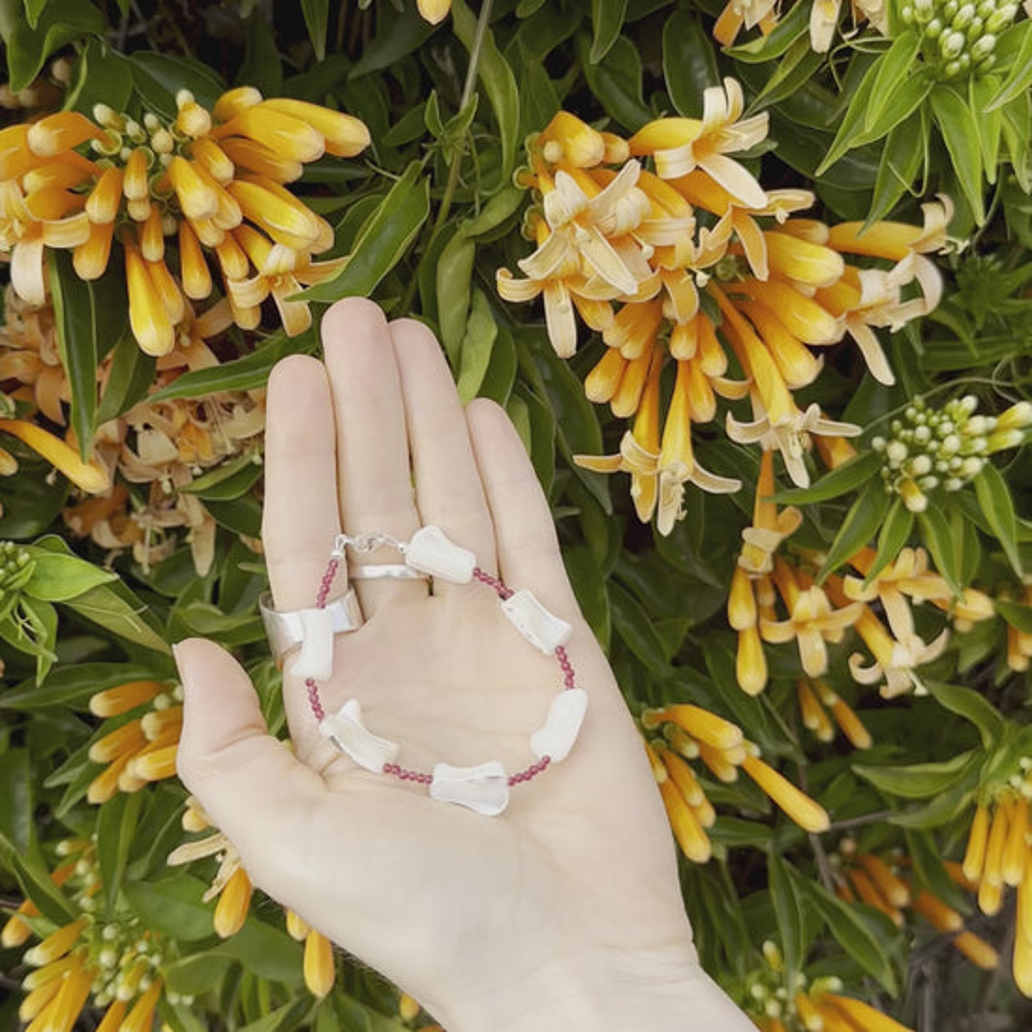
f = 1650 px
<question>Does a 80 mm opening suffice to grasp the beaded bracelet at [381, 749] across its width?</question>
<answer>yes</answer>
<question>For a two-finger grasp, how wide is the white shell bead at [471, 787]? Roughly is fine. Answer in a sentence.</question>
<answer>To grasp the white shell bead at [471, 787], the gripper must open about 10 mm.</answer>
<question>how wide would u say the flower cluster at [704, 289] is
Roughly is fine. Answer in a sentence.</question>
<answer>The flower cluster at [704, 289] is roughly 107 mm across.</answer>
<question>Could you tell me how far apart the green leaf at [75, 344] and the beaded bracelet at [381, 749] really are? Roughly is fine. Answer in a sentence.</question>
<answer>The distance separating the green leaf at [75, 344] and the beaded bracelet at [381, 749] is roughly 125 mm.</answer>
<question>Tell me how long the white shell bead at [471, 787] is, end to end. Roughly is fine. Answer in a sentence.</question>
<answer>The real-world length of the white shell bead at [471, 787] comes to approximately 19 mm.</answer>
